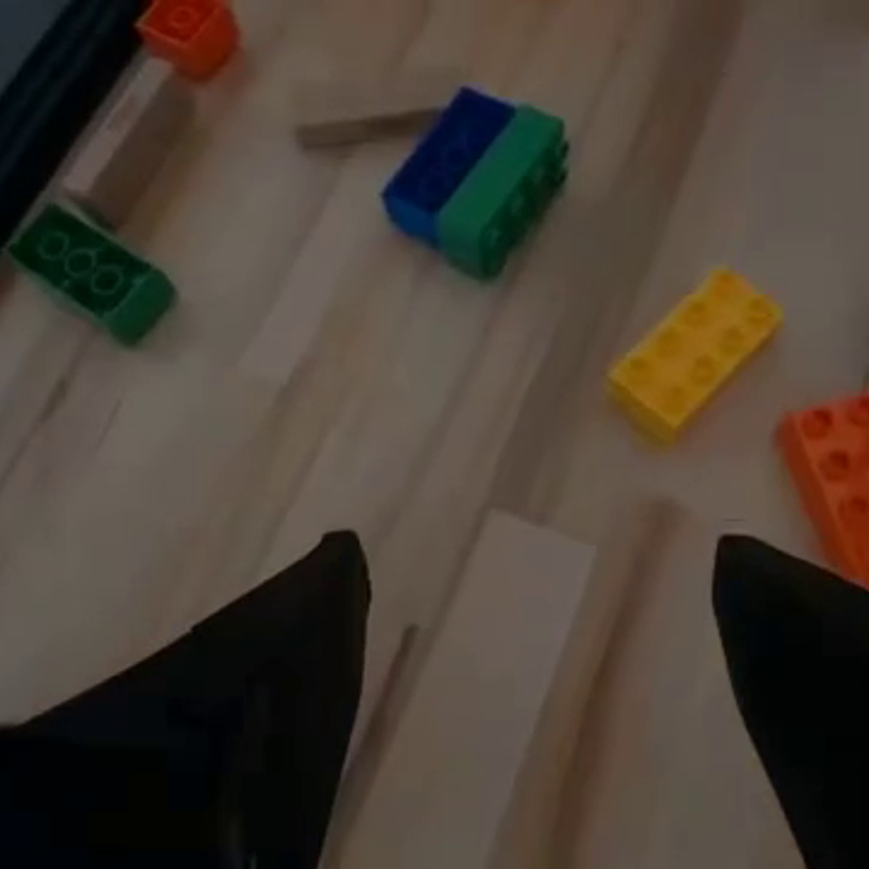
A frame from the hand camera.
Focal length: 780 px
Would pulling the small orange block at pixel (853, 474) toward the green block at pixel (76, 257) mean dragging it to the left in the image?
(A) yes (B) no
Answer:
(A) yes
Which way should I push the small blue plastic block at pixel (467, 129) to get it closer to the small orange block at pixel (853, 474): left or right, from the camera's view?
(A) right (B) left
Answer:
(A) right
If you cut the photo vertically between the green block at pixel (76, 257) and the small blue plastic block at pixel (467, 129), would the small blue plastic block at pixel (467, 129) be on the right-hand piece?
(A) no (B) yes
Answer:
(B) yes
